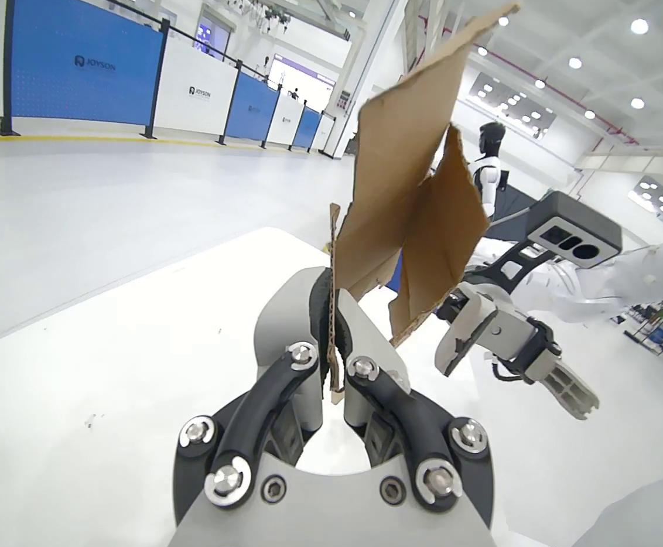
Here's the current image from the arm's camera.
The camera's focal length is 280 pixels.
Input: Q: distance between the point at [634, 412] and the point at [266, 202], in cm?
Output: 457
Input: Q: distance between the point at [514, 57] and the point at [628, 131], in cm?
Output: 283
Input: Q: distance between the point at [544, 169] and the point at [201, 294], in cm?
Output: 780
